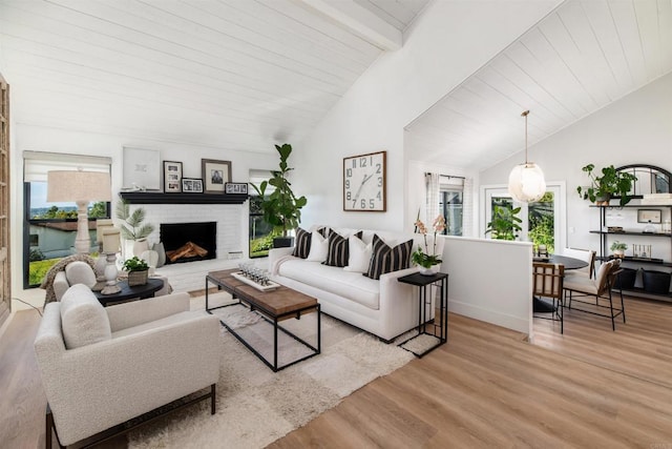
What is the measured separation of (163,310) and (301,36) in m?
3.22

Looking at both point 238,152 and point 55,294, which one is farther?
point 238,152

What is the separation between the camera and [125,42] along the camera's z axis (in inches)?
121

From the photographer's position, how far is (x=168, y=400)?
180 centimetres

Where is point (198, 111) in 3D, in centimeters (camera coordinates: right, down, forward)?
(-193, -158, 436)

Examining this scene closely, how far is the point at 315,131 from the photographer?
216 inches

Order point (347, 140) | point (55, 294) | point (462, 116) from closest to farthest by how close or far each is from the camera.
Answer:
point (55, 294), point (462, 116), point (347, 140)

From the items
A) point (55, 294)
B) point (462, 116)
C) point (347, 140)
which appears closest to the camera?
point (55, 294)

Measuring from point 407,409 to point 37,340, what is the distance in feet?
6.75

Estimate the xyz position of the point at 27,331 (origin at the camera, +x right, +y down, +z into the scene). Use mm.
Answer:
(-3260, 1133, 3270)

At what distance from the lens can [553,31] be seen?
10.00ft

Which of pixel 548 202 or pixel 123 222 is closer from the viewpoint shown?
pixel 123 222

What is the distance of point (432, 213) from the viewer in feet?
16.2

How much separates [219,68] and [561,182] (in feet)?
19.1

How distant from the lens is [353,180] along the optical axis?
479 centimetres

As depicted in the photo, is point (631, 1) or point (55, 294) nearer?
point (55, 294)

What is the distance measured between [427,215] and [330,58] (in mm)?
2643

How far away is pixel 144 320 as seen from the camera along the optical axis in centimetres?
234

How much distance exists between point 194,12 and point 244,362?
3280mm

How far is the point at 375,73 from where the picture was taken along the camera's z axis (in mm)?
4348

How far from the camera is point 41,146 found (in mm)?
3900

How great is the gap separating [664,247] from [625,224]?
555 millimetres

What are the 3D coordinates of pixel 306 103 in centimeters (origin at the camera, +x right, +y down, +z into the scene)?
(-47, -188, 481)
